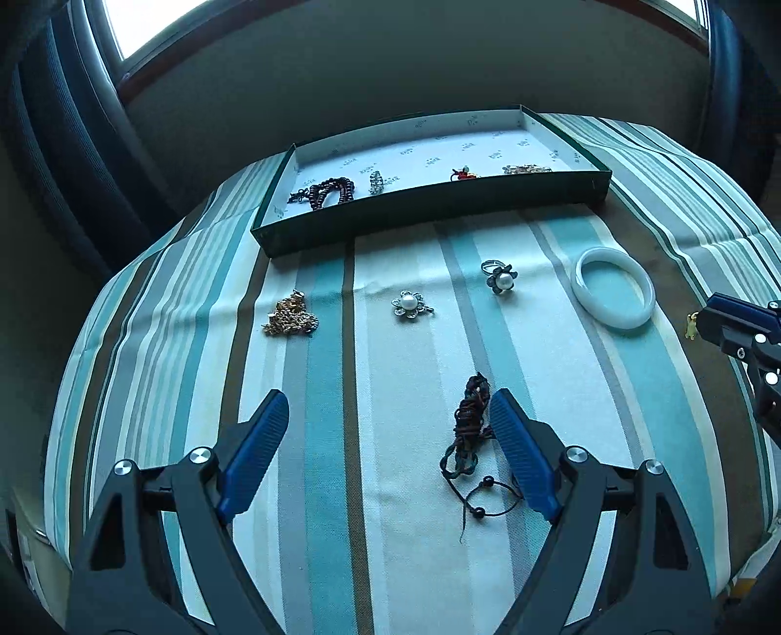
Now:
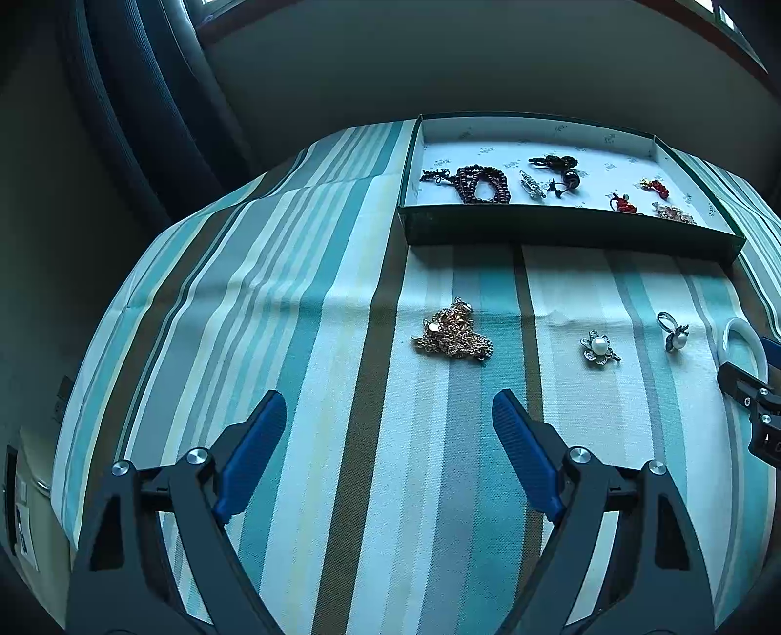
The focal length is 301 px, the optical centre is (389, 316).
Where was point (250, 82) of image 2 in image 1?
[167, 133]
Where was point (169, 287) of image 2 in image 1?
[114, 327]
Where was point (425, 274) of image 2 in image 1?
[278, 277]
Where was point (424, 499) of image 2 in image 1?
hidden
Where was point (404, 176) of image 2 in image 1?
[264, 202]
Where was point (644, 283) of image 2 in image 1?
[474, 239]
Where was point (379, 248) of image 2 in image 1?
[249, 265]
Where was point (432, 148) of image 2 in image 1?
[305, 171]
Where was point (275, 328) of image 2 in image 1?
[181, 341]
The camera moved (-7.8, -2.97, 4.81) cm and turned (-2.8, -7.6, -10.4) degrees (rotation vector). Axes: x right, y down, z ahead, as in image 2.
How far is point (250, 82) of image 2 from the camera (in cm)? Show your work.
Same point in image 1: (167, 133)
Lens distortion: too large to triangulate
Estimated depth ~ 54.8 cm
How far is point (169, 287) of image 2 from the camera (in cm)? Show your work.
Same point in image 1: (114, 327)
Lens distortion: too large to triangulate
Estimated depth ~ 26.7 cm
